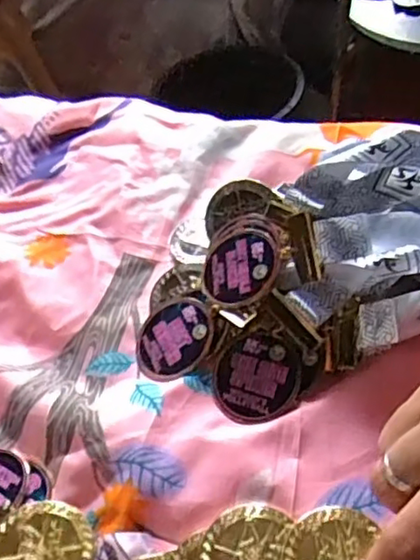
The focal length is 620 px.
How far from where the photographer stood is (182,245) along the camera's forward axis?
0.428 meters

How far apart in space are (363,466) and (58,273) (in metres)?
0.234

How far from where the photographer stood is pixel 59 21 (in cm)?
155.3

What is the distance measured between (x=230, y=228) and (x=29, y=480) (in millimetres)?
181

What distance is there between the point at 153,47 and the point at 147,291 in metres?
1.333

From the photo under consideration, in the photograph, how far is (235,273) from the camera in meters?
0.372

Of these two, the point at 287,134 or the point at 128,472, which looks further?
the point at 287,134

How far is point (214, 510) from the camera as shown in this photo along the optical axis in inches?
12.34

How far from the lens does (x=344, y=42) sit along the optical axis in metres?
0.997

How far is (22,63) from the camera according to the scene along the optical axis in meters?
1.347

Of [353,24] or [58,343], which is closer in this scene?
[58,343]

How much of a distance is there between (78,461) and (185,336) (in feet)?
0.293

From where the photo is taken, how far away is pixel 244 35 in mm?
1453

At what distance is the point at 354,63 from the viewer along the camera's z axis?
3.362 feet

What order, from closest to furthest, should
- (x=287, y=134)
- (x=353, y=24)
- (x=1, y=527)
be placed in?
1. (x=1, y=527)
2. (x=287, y=134)
3. (x=353, y=24)

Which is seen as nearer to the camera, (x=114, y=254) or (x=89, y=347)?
(x=89, y=347)

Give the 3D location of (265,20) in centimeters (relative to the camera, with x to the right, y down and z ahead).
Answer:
(13.1, -60.8, 143.0)

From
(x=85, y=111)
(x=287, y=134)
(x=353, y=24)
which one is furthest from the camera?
(x=353, y=24)

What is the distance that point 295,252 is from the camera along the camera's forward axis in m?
0.361

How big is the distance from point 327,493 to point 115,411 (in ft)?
0.400

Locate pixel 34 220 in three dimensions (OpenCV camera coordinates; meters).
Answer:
(-0.128, -0.044, 0.470)

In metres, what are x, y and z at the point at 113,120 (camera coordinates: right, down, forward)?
(-0.081, -0.135, 0.529)
